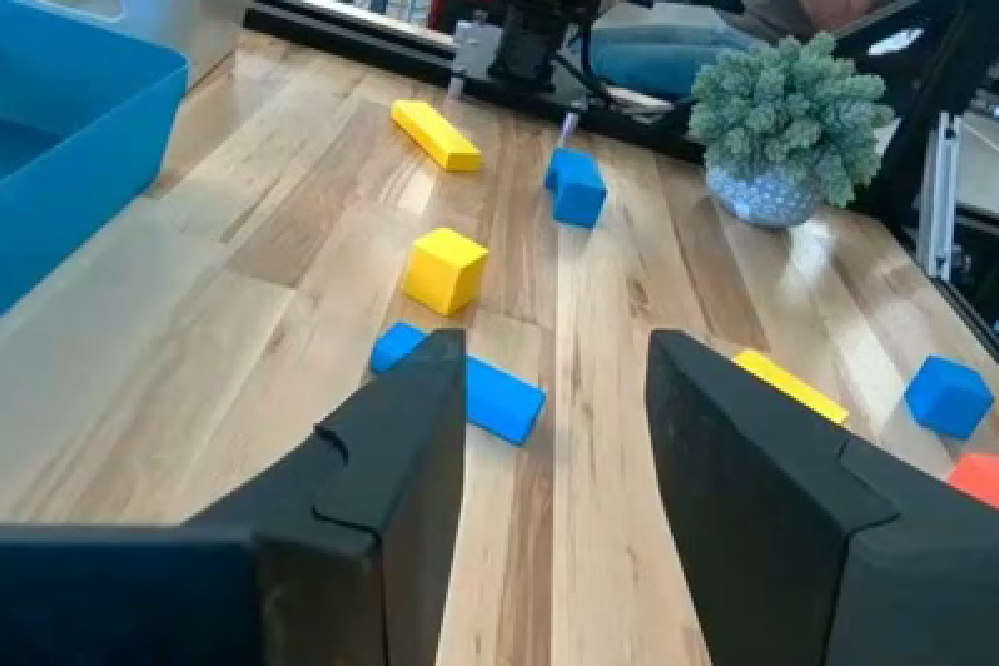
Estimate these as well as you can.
can u tell if the yellow cube at 449,259 is left or right of gripper
A) left B) right
-> A
How far would the fingers have to move in a straight line to touch the blue cube at 577,186?
A) 4.8 inches B) 17.2 inches C) 9.1 inches D) 2.5 inches
-> B
How far is the blue bar block at 504,399 laterally from where the fingertips are?
-> 0.3 inches to the left
if the hand moves 8 inches straight ahead, does it still fall short of the yellow cube at 449,259
A) Yes B) No
-> A
